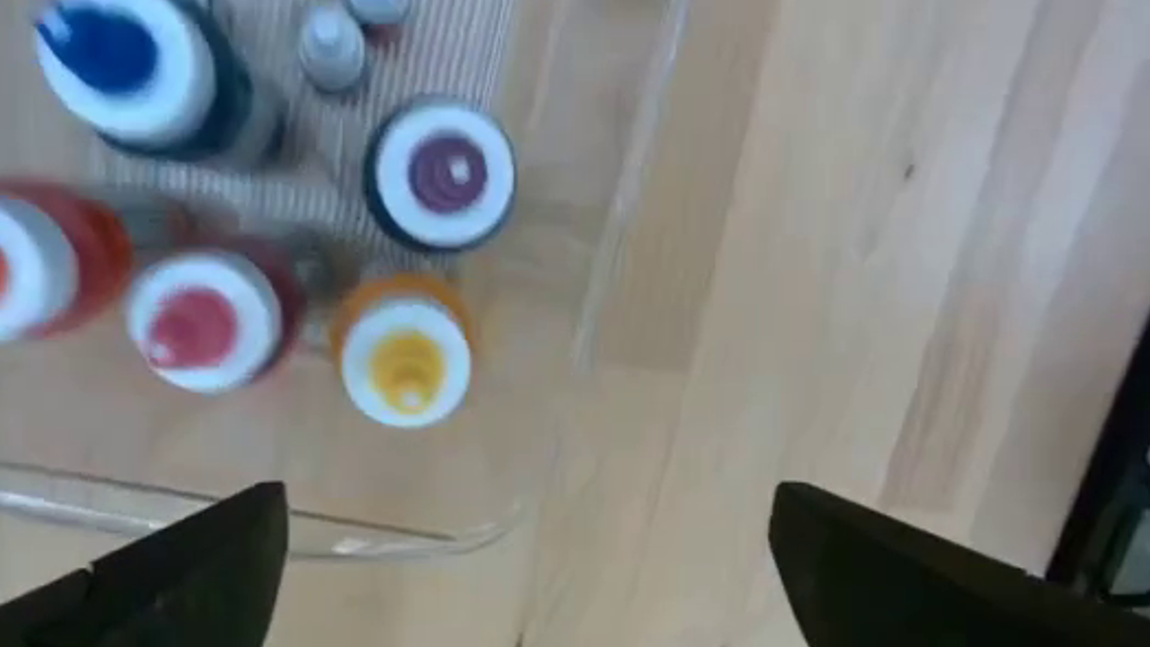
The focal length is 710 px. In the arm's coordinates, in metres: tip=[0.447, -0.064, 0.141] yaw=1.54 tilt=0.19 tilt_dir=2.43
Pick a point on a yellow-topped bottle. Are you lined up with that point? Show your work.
Yellow-topped bottle: at (404, 362)
Where the gripper would land: (455, 366)
Offset right in the image ≈ -0.018 m
Offset up in the image ≈ 0.014 m
Image right, in the arm's axes = (cos(yaw), sin(yaw)) = (cos(1.54), sin(1.54)) = (0.031, 1.000)
Image up, in the arm's axes = (-sin(yaw), cos(yaw)) = (-1.000, 0.031)
Move = offset right · image right + offset up · image up = -0.018 · (0.031, 1.000) + 0.014 · (-1.000, 0.031) = (-0.015, -0.018) m
Target = tip + move = (0.447, -0.064) + (-0.015, -0.018) = (0.432, -0.082) m
Distance to move = √((-0.015)² + (-0.018)²) = 0.023 m
Lined up (within 0.02 m)? 0.023 ≥ 0.02, so no
